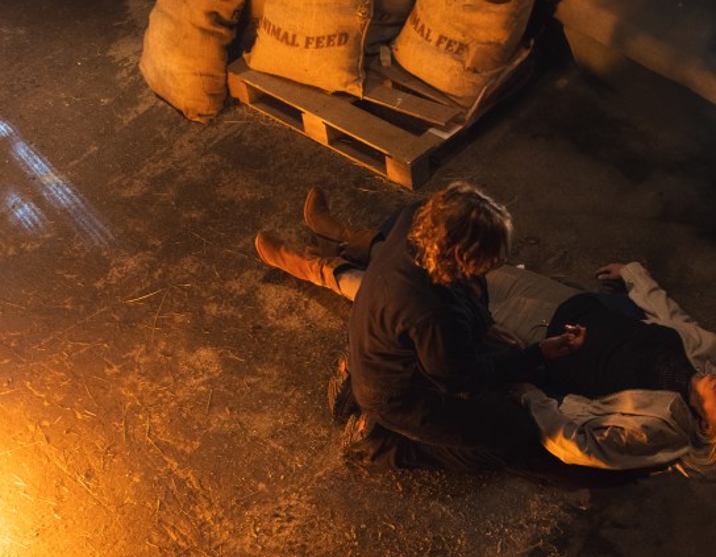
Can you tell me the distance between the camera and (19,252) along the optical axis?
6215mm

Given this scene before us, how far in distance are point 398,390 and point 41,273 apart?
88.7 inches

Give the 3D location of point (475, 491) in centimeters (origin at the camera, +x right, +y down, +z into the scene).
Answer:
(47, 85, 488)

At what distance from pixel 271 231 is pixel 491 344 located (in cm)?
148

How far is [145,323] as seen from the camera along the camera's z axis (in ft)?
19.0

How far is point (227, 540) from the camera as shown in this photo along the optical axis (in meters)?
4.86

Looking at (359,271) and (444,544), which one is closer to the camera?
(444,544)

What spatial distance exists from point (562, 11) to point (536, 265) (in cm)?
155

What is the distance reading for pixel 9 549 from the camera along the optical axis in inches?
197

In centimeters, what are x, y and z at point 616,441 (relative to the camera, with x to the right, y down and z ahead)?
(99, 63, 468)

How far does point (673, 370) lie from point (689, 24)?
6.36 ft

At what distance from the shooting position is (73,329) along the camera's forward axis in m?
5.80

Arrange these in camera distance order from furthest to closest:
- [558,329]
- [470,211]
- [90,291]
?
[90,291] → [558,329] → [470,211]

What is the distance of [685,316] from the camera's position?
16.9ft

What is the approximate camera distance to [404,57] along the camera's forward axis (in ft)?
21.3

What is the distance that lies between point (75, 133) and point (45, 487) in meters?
2.37

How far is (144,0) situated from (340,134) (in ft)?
6.23

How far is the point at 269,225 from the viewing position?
6156mm

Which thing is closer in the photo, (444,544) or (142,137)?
(444,544)

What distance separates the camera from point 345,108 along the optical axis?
253 inches

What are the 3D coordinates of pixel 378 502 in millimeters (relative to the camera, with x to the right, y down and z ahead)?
(81, 891, 4896)

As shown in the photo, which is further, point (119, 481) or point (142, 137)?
point (142, 137)

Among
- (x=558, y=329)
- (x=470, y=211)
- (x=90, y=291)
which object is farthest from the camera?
(x=90, y=291)
